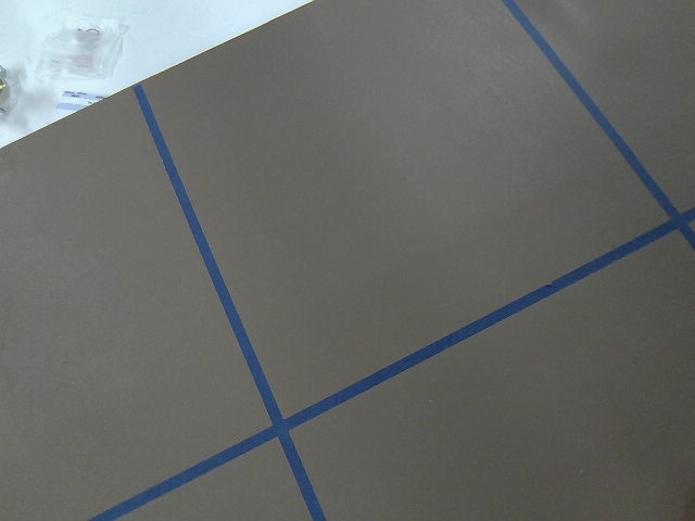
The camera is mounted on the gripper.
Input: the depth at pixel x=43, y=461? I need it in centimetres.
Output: 45.0
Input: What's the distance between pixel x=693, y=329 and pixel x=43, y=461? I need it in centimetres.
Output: 58.2
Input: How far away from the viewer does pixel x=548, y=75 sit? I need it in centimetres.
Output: 51.5
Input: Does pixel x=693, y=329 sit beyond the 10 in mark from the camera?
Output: yes
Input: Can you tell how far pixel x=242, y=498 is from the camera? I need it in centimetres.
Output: 42.6
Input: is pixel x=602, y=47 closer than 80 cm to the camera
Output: yes
